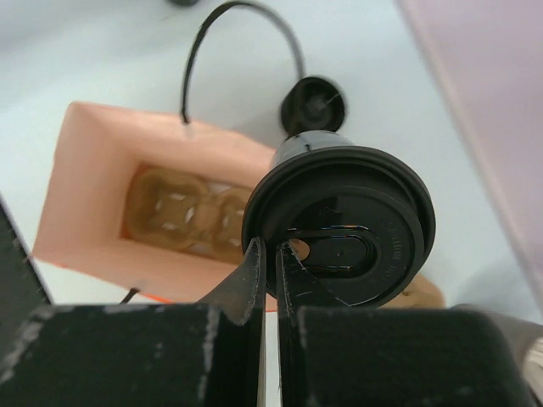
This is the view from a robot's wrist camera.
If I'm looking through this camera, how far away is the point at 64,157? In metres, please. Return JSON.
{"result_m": 0.247}
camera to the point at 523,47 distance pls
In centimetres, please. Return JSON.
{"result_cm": 46.0}
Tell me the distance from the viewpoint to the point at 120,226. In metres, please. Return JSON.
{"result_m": 0.436}
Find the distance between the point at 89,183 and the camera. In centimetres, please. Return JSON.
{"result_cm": 29.9}
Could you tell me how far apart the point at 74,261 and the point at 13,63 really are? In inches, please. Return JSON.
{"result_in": 14.6}
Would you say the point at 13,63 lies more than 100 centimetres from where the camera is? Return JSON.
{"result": false}
